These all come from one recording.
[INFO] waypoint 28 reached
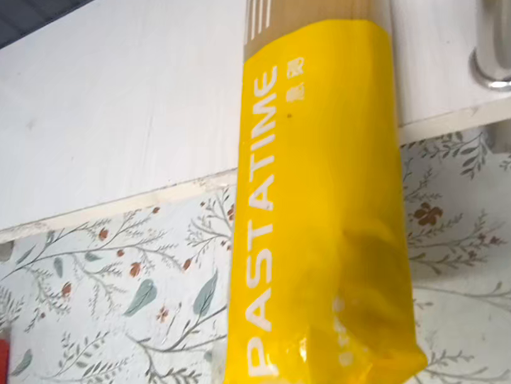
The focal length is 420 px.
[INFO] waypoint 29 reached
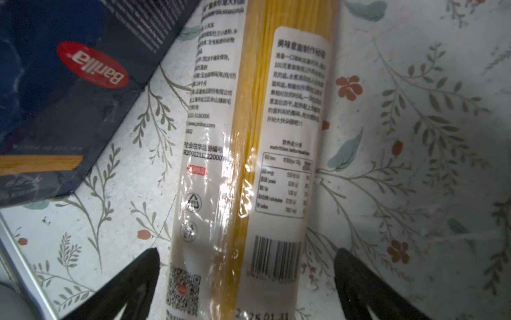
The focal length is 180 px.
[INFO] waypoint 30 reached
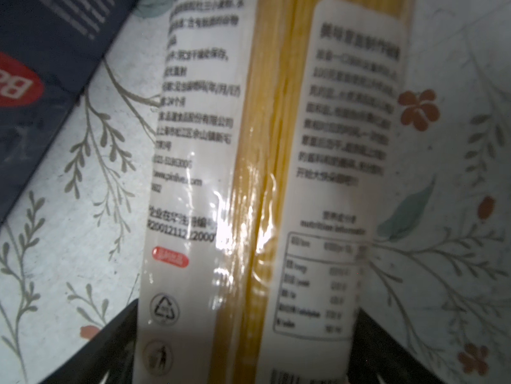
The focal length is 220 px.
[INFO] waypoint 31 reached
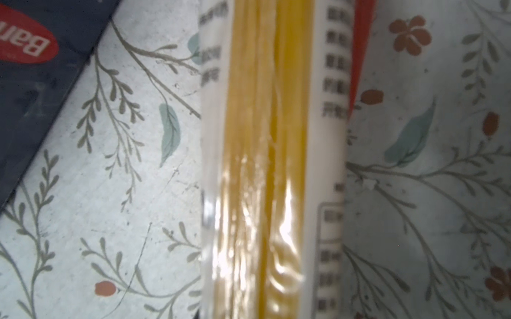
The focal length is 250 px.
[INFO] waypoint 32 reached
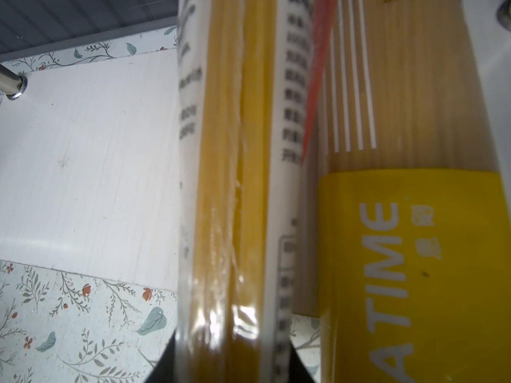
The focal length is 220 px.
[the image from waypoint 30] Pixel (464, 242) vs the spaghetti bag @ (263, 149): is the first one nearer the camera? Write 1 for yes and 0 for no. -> 0
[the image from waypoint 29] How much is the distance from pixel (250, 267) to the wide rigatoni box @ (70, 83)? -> The direct distance between pixel (250, 267) and the wide rigatoni box @ (70, 83) works out to 4.8 inches.
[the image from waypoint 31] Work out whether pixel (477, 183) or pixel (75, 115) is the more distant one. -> Seen from the camera, of pixel (477, 183) and pixel (75, 115) the further one is pixel (75, 115).
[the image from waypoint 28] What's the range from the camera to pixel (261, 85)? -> The depth at pixel (261, 85) is 8.3 inches.
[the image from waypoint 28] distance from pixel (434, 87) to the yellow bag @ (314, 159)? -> The 3D distance between pixel (434, 87) and the yellow bag @ (314, 159) comes to 2.7 inches.
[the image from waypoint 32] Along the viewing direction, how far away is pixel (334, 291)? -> The distance between the lens and pixel (334, 291) is 4.2 inches.
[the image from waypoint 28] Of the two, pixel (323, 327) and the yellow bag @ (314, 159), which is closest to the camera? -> Looking at pixel (323, 327) and the yellow bag @ (314, 159), the camera sits closer to pixel (323, 327).
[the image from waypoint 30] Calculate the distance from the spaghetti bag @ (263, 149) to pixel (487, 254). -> As the crow flies, the spaghetti bag @ (263, 149) to pixel (487, 254) is 4.2 inches.
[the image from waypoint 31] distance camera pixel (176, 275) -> In camera coordinates, pixel (176, 275) has a depth of 4.7 inches.
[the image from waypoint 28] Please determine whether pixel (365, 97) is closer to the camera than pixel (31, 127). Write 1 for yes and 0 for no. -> 1
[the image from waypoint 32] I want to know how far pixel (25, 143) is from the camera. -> Pixel (25, 143) is at a depth of 7.8 inches.
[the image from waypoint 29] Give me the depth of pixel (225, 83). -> Judging by eye, pixel (225, 83) is 3.9 inches from the camera.
